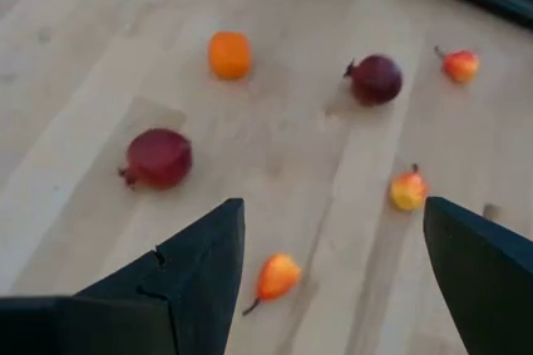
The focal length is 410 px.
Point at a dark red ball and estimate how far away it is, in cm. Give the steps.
Location: (158, 157)
Edges: (127, 152), (191, 164)
Span in pixels = √((191 − 127)² + (164 − 152)²) = 65 px
Actual span ≈ 4.7 cm
Distance from the camera = focal length × actual span ÷ span in pixels = 410 × 4.7 ÷ 65 = 29.6 cm
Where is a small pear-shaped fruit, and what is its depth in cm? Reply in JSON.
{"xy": [275, 279], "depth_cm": 28.7}
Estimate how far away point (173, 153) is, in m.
0.298
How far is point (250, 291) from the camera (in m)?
0.302
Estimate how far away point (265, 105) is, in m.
0.375
